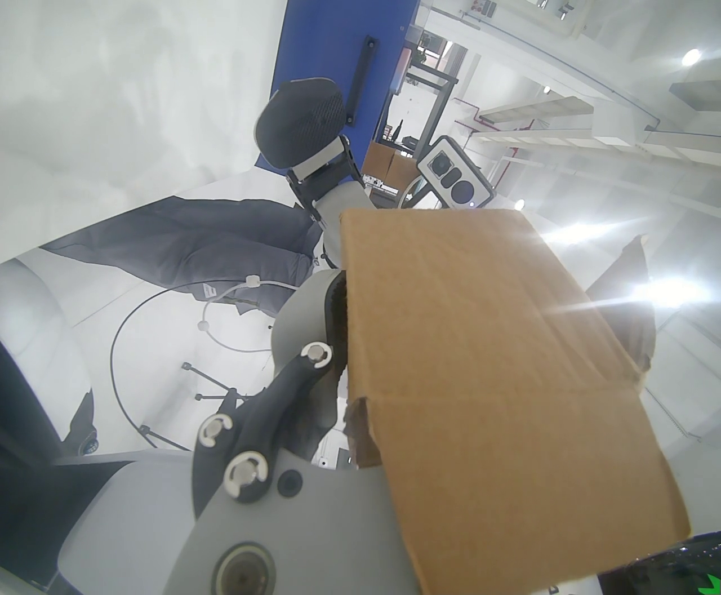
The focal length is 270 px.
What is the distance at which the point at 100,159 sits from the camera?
0.648 feet

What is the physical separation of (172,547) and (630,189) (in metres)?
6.974

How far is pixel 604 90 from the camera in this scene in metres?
4.068

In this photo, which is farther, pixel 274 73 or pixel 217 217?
pixel 217 217

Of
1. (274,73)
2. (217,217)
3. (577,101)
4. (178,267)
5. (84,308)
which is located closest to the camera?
(274,73)

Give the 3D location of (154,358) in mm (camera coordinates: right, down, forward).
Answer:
(-1156, 365, 1545)

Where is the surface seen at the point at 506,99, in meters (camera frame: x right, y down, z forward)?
(3.508, -4.448, 5.797)

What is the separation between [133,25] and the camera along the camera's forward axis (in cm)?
17.5

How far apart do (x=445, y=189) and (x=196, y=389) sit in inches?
100.71

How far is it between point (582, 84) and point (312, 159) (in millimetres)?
6543

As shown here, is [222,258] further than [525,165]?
No

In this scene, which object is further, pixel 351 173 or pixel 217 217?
pixel 217 217

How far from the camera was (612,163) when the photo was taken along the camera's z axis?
4.677 m

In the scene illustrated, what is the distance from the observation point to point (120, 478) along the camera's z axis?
0.324 meters

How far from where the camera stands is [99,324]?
1.050 m

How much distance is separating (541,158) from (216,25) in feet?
26.228

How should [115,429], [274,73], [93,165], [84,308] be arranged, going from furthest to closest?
1. [115,429]
2. [84,308]
3. [274,73]
4. [93,165]

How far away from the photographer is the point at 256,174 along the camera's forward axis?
1.987 meters

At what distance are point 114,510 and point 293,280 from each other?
1.956 ft

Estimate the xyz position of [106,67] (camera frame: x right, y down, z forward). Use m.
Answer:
(-0.175, -0.164, 0.171)

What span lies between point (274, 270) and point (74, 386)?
55.1cm

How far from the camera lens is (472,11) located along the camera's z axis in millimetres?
4005

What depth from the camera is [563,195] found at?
18.102ft
